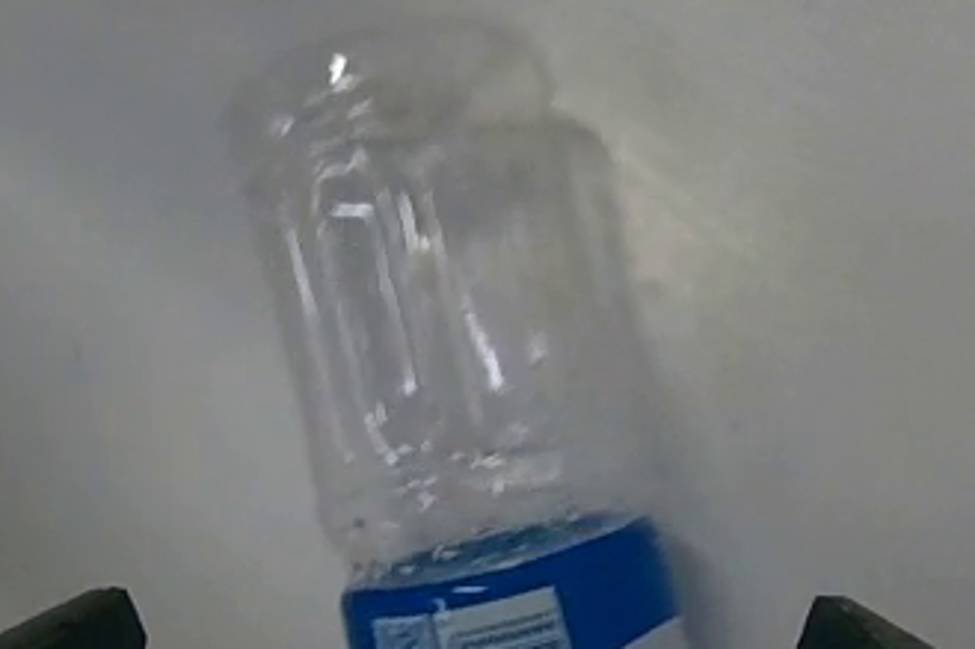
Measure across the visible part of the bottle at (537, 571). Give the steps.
Actual size ≈ 5.8 cm
Opposite edges: (344, 616), (659, 544)
Size in the image = √((659 − 344)² + (616 − 544)²) = 323 px
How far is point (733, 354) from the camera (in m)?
0.24
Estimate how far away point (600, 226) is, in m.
0.25
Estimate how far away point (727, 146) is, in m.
0.24
